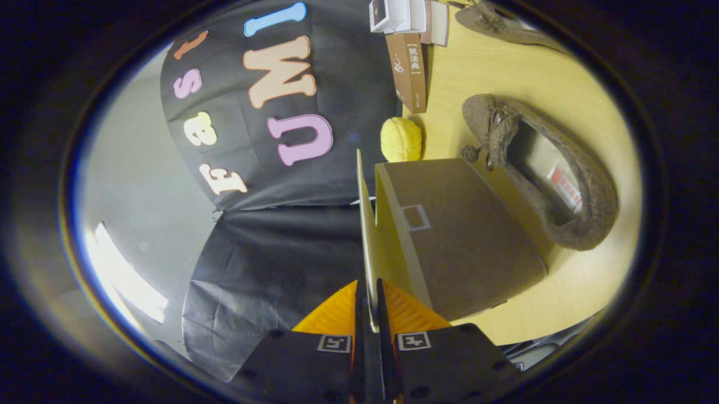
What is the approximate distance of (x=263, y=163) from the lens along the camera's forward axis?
105.1 centimetres

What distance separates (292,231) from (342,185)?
44.3 centimetres

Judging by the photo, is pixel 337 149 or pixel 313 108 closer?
pixel 313 108

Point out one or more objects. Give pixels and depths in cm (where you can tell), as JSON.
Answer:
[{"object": "brown storage box", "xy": [463, 236], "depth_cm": 16.9}, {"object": "wooden table", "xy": [515, 73]}, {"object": "brown suede loafer", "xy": [579, 183]}]

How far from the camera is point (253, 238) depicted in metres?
1.054

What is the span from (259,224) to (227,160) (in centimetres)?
53.6

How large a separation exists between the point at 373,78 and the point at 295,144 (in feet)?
1.840

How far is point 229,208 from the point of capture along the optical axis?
4.505ft

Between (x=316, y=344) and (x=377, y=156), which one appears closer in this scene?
(x=316, y=344)

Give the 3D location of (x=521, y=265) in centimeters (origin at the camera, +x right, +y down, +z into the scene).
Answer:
(16.3, 7.2, 13.0)

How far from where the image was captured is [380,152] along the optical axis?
100.1 centimetres

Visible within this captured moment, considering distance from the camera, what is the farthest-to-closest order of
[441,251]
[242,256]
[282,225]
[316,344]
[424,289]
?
[282,225]
[242,256]
[441,251]
[424,289]
[316,344]

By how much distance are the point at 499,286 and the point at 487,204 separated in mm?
122

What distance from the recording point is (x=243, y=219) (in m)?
1.204

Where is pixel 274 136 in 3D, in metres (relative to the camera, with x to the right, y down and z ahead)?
(-0.466, -0.407, 0.912)

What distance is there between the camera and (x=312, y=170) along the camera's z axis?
1096mm

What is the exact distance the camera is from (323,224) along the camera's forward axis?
110.9 cm

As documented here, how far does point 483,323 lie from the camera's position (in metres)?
0.234
